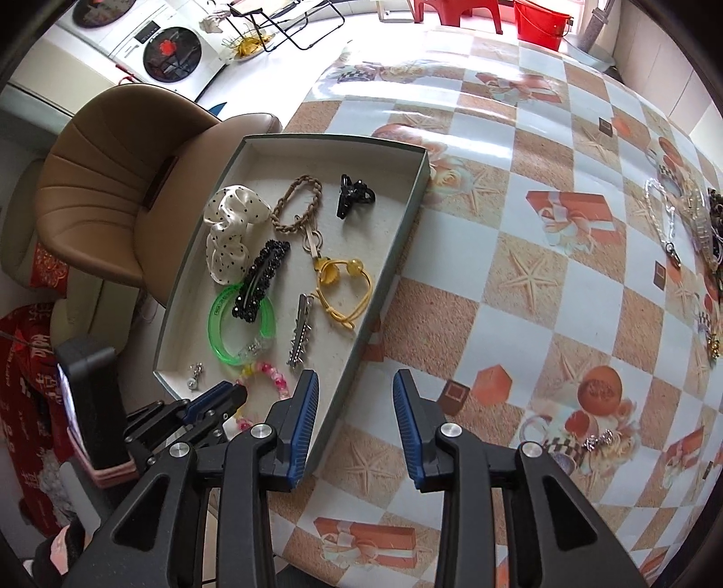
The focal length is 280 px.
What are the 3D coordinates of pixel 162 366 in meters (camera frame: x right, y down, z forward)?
(-0.222, 0.067, 0.261)

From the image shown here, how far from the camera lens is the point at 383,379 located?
212 millimetres

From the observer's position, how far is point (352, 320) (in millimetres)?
216

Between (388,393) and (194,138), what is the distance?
0.774 metres

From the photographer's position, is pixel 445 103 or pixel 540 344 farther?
pixel 445 103

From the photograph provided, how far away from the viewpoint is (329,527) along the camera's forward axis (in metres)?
0.200

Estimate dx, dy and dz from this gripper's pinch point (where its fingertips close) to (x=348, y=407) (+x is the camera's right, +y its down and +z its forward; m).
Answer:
(-0.006, 0.044, 0.088)

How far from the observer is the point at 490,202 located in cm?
20.5

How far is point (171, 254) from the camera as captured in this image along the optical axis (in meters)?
0.493

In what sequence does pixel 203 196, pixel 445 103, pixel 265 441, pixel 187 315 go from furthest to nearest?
pixel 203 196, pixel 187 315, pixel 445 103, pixel 265 441

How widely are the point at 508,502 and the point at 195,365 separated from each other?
0.995 feet

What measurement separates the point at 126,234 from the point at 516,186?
894 mm

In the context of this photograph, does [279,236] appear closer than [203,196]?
Yes

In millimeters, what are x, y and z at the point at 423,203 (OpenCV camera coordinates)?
(60, -90, 222)

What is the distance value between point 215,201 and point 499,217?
26.4 cm

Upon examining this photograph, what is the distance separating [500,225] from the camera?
200 millimetres

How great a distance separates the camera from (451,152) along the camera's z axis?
0.221 m

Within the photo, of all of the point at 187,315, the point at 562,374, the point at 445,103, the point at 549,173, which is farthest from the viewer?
the point at 187,315

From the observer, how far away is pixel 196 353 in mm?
272

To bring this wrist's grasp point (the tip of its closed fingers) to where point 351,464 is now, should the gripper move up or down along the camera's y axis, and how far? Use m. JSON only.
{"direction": "down", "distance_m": 0.095}

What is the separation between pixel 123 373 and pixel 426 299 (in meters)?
1.709

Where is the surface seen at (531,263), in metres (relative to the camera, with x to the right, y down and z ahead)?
(0.142, -0.036, 0.189)

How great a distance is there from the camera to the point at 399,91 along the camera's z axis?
9.69 inches

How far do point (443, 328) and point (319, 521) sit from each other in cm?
21.0

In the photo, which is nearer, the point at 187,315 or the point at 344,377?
the point at 344,377

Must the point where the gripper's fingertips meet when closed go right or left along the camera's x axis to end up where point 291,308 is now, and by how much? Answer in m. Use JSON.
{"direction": "left", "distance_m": 0.056}

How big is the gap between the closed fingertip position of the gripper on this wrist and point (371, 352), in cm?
9.0
